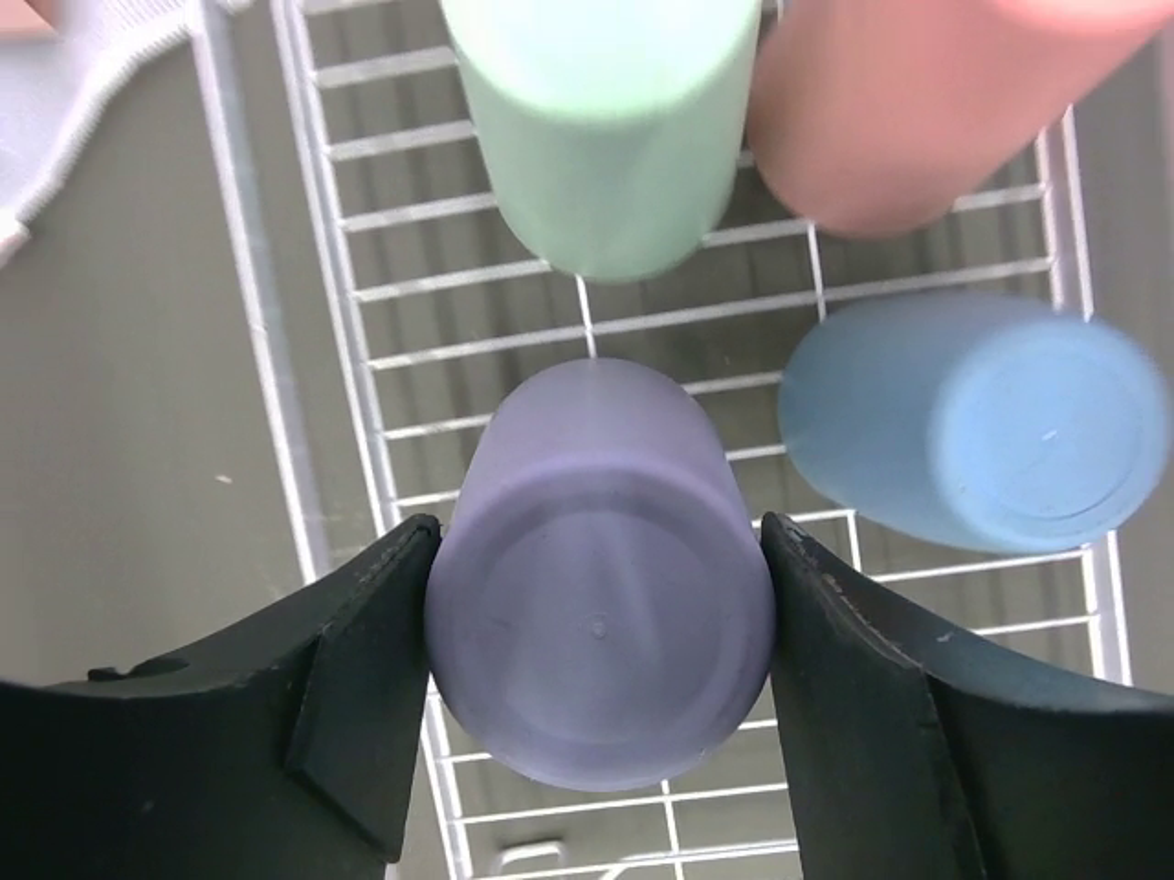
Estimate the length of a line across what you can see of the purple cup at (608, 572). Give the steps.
Actual size ≈ 5.6 cm
Endpoints: (429, 638), (749, 522)
Size in the image = √((749 − 429)² + (638 − 522)²) = 340 px
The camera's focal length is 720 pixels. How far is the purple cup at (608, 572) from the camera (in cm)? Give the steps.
Distance from the camera = focal length × actual size ÷ size in the image = 720 × 5.6 ÷ 340 = 11.9 cm
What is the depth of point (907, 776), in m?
0.072
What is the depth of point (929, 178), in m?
0.198
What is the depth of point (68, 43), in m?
0.294
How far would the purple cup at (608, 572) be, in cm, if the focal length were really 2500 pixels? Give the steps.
Distance from the camera = focal length × actual size ÷ size in the image = 2500 × 5.6 ÷ 340 = 41.2 cm
